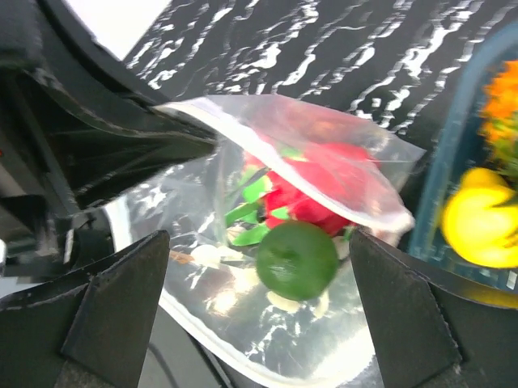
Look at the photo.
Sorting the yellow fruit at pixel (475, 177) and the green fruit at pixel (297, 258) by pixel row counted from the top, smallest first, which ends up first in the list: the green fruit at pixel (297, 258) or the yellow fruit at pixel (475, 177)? the yellow fruit
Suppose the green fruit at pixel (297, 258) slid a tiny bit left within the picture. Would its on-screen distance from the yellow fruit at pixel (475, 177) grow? yes
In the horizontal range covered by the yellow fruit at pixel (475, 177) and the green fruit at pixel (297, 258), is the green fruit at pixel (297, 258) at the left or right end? left
